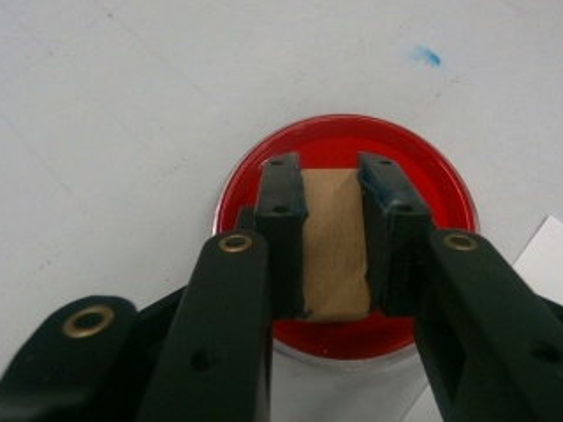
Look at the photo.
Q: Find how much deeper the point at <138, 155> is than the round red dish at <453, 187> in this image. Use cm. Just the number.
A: 3.2
